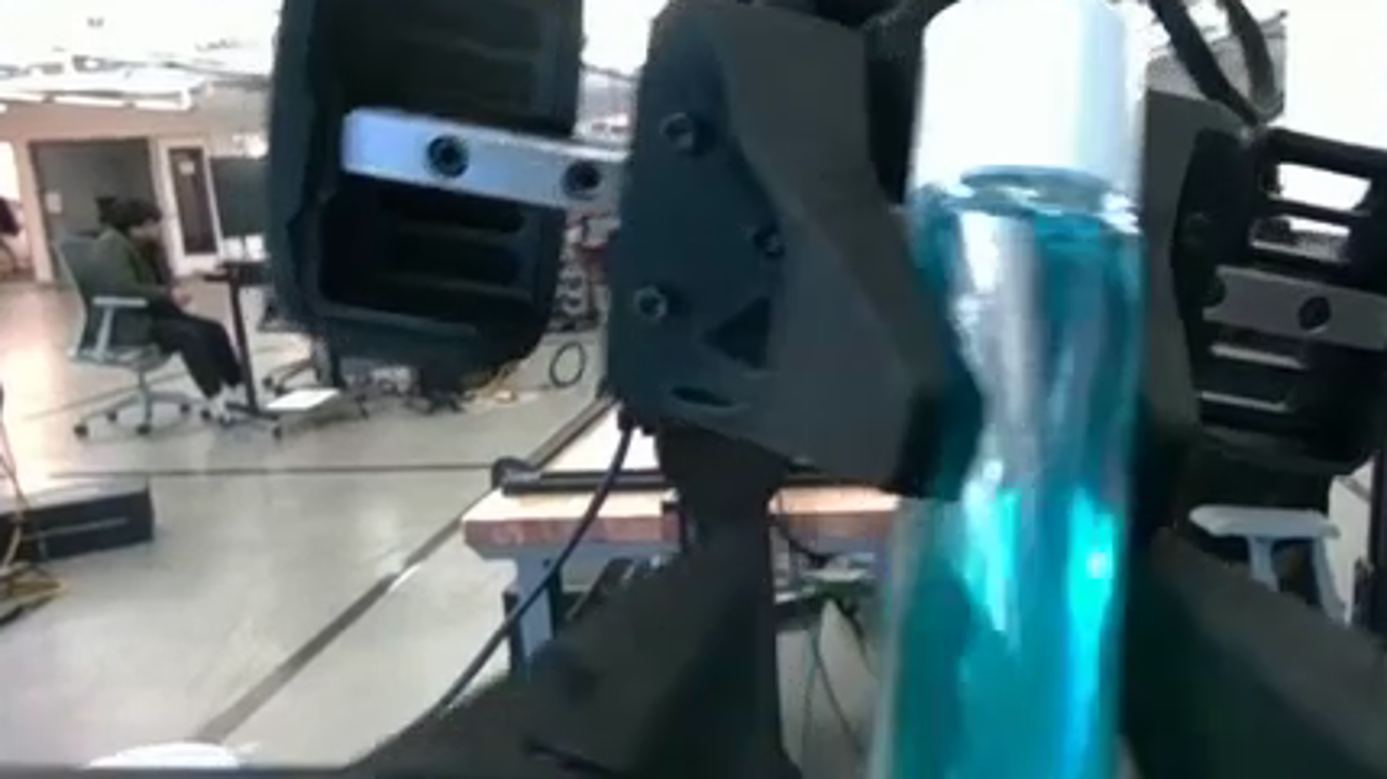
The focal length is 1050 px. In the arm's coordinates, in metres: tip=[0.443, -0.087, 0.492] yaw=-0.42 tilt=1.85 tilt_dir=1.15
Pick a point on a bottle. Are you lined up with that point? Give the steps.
Bottle: pixel (1010, 480)
Where the gripper would land if lowered vertically: (944, 574)
Gap right in the image ≈ 0.004 m
Gap up in the image ≈ -0.017 m, after correcting for the viewing angle (in raw pixels, the point is above the landing spot)
Image right, in the arm's axes = (cos(yaw), sin(yaw)) = (cos(-0.42), sin(-0.42)) = (0.913, -0.408)
Image up, in the arm's axes = (-sin(yaw), cos(yaw)) = (0.408, 0.913)
Move = gap right · image right + gap up · image up = 0.004 · (0.913, -0.408) + (-0.017) · (0.408, 0.913) = (-0.003, -0.017) m
Target = tip + move = (0.443, -0.087) + (-0.003, -0.017) = (0.440, -0.104) m
Length of the move = √((-0.003)² + (-0.017)²) = 0.017 m
Lined up (within 0.02 m)? 0.017 < 0.02, so yes
